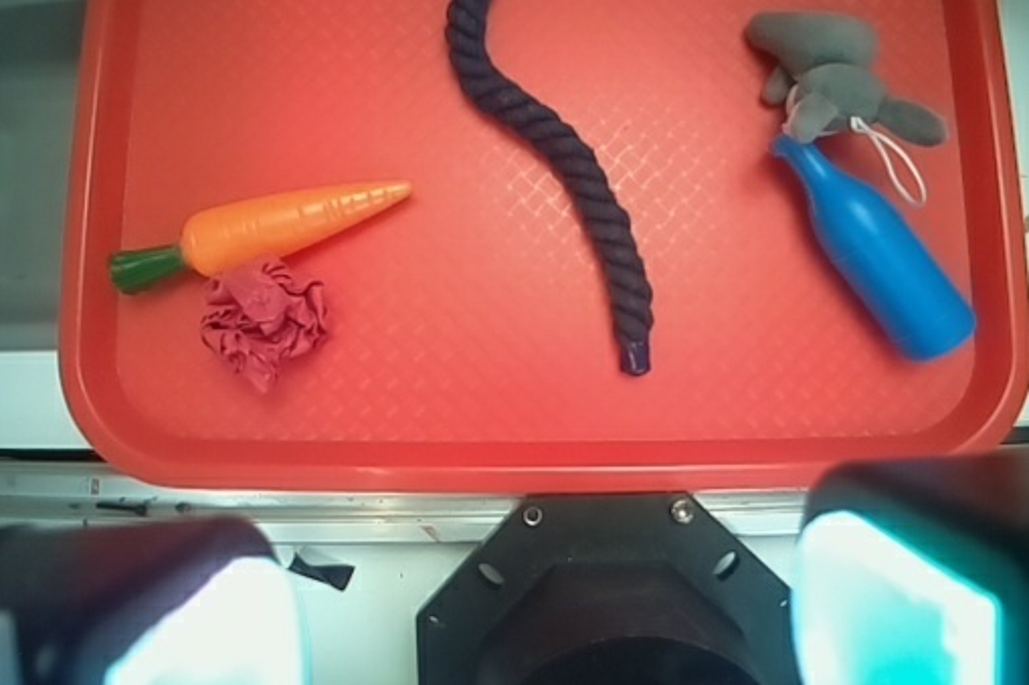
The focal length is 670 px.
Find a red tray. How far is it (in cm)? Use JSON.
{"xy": [550, 445], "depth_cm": 27.5}
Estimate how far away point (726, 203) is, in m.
0.287
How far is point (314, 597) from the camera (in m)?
0.274
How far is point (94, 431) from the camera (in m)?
0.263
